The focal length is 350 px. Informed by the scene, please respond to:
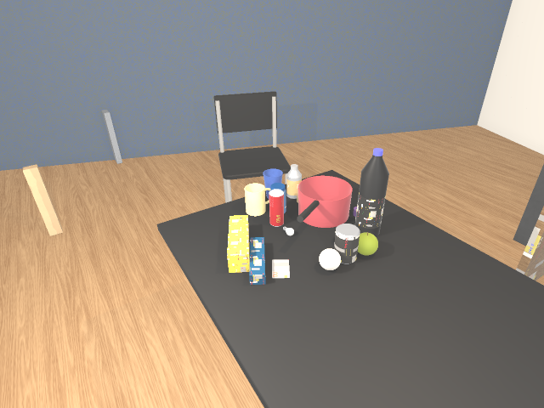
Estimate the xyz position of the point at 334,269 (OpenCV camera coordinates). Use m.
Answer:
(0.189, 0.197, 1.071)

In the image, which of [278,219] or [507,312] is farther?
[278,219]

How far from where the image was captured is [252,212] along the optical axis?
136.5cm

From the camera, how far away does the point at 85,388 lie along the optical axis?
149.1 centimetres

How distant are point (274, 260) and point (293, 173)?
1.411 ft

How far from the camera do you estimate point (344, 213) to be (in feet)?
4.233

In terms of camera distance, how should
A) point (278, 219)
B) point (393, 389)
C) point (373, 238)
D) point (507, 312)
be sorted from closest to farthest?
point (393, 389) → point (507, 312) → point (373, 238) → point (278, 219)

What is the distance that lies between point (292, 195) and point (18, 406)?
140.6cm

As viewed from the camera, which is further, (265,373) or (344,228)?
(344,228)

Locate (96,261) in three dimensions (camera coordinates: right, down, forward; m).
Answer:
(-1.098, 0.359, 2.210)

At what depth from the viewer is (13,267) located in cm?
217.8

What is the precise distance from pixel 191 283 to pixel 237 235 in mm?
203

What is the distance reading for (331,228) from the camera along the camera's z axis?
128.9cm

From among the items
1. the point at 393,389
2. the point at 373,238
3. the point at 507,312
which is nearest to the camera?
the point at 393,389

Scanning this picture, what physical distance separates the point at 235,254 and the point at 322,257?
26.1 centimetres

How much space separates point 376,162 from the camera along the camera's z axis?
1.112 m

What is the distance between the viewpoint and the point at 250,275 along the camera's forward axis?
1.027 meters

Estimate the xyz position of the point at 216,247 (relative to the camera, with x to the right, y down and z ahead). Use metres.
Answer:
(-0.190, 0.149, 1.203)

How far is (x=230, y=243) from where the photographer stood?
110.6 cm

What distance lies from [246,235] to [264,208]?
0.258 m

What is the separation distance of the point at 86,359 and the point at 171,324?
0.392 meters

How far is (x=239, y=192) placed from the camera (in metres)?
2.939
